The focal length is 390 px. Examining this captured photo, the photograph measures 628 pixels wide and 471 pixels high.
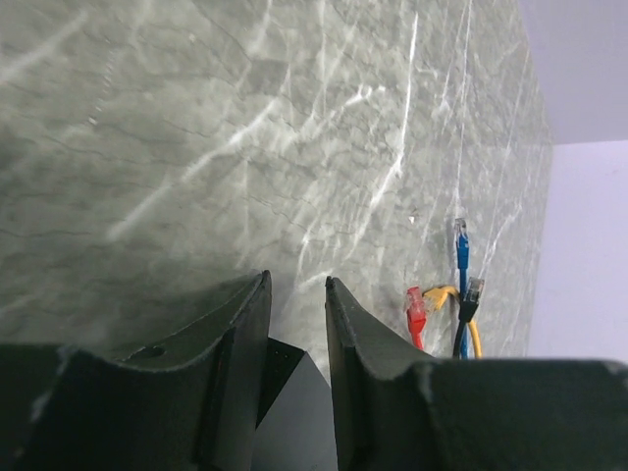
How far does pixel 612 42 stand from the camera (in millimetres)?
467

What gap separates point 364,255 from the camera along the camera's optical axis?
8.44 inches

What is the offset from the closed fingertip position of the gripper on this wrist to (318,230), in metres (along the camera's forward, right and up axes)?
(0.031, 0.009, 0.021)

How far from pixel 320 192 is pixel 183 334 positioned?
0.105 m

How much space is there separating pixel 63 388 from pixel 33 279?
77 millimetres

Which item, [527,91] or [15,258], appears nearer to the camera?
[15,258]

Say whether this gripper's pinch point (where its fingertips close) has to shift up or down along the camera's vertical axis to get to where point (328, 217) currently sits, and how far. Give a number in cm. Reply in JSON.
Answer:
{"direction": "up", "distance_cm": 2.8}

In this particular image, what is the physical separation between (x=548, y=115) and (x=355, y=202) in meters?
0.638

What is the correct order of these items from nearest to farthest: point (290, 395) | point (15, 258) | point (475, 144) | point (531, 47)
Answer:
point (15, 258), point (290, 395), point (475, 144), point (531, 47)

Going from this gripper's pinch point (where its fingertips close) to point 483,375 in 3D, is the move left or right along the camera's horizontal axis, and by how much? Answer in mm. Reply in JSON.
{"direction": "right", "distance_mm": 21}

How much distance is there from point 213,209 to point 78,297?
49 mm

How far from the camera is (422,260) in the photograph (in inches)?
10.99

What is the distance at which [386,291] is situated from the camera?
0.239 metres

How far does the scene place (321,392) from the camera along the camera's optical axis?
158 millimetres

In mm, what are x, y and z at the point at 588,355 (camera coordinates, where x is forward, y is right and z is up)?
(678, 492, -210)

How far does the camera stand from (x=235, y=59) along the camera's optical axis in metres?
0.134

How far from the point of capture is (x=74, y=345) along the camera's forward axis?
0.332 feet

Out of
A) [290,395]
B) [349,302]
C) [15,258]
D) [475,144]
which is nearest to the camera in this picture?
[15,258]

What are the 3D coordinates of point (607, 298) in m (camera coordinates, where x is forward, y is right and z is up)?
(0.677, 0.526, -0.108)

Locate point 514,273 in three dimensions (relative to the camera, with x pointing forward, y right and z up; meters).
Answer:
(0.550, 0.291, -0.051)

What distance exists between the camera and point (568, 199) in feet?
2.447

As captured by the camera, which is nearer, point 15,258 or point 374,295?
point 15,258

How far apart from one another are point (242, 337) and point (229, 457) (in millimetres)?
25

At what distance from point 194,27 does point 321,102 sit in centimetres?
6.7

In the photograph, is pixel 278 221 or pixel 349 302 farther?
pixel 278 221

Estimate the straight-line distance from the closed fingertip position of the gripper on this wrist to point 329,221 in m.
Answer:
0.047

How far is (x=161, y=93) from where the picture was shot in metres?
0.114
